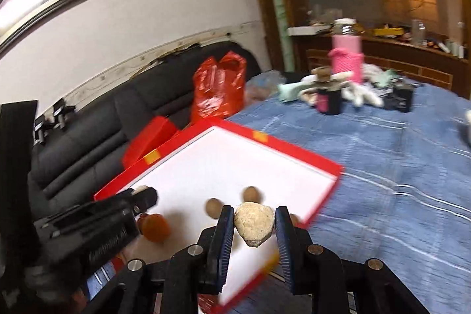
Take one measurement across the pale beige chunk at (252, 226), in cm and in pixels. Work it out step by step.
True size ≈ 2.6 cm
Edges: (248, 245), (258, 203)
Size in the image = √((258 − 248)² + (245 − 203)²) = 43 px
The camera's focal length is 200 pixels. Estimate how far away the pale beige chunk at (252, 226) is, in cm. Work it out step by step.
Depth = focal length × true size / size in the image = 200 × 2.6 / 43 = 12.1 cm
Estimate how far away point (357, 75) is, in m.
0.41
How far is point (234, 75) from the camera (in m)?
0.81
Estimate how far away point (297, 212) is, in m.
0.21
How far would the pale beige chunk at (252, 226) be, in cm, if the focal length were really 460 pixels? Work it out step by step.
Depth = focal length × true size / size in the image = 460 × 2.6 / 43 = 27.8 cm
